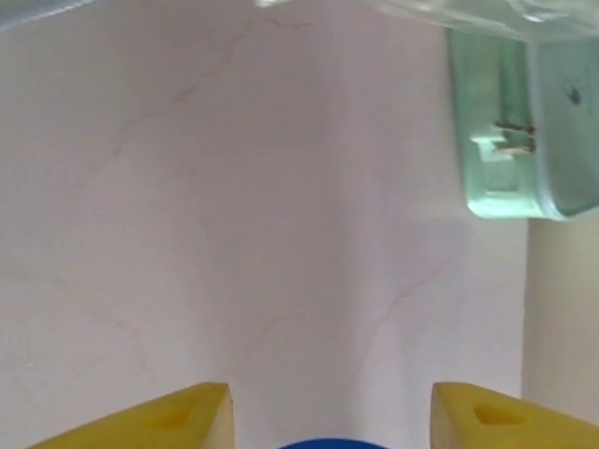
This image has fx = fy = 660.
depth reading for the point at column 25, row 169: 33.0 centimetres.
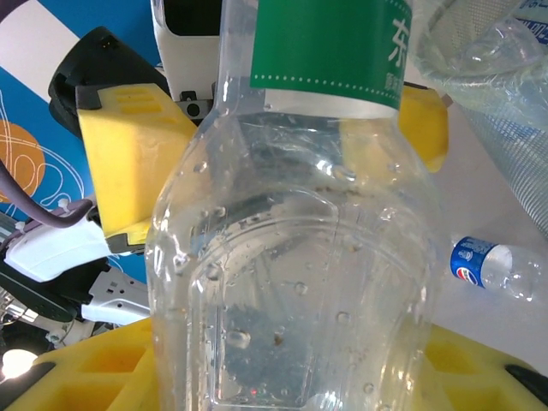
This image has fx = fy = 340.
depth reading for the point at column 275, row 161: 7.3 centimetres.
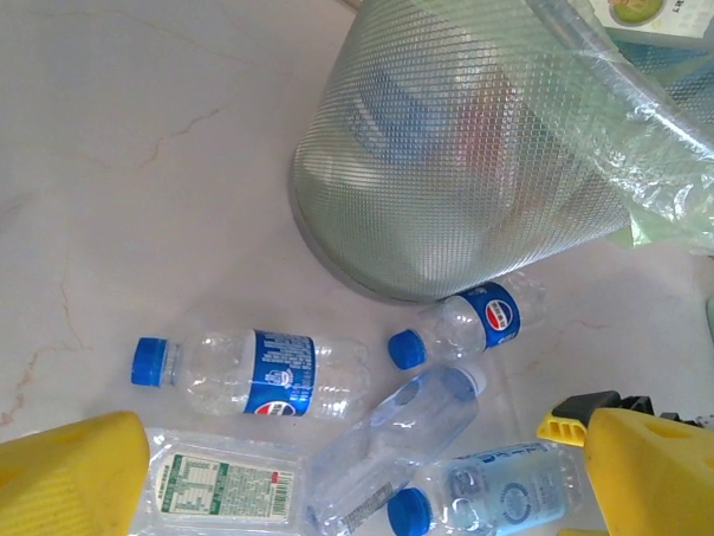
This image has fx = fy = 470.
depth reading for the point at column 181, row 340: 33.4 centimetres.
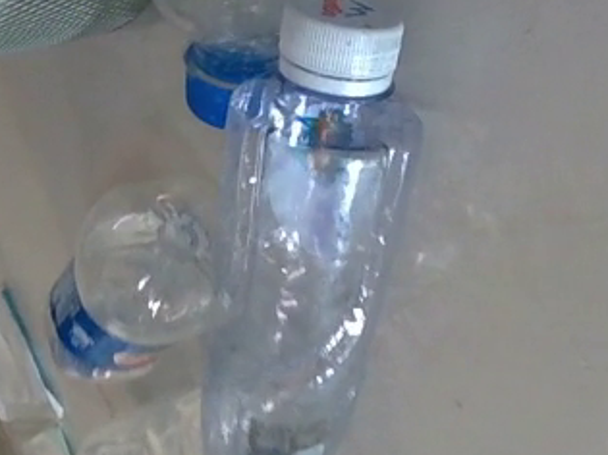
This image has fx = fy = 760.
depth reading for the point at column 527, row 118: 20.2 centimetres.
